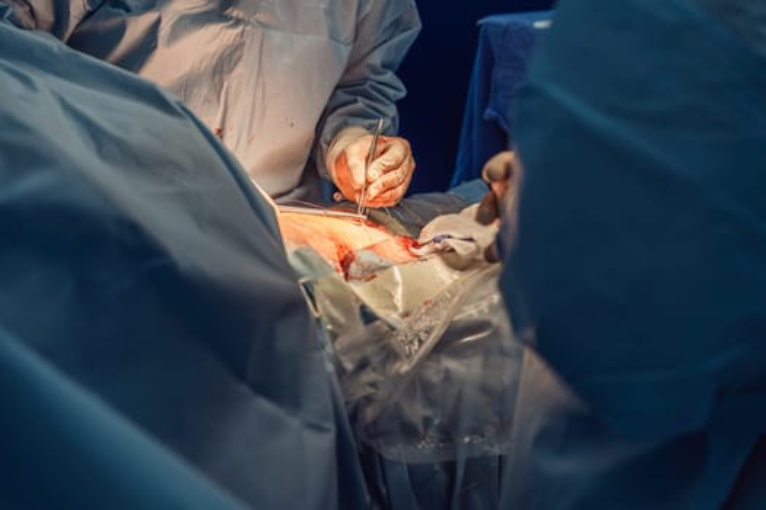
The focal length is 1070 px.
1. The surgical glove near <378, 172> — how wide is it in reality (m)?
Approximately 0.09 metres.
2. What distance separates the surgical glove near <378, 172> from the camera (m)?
Approximately 1.39 metres.
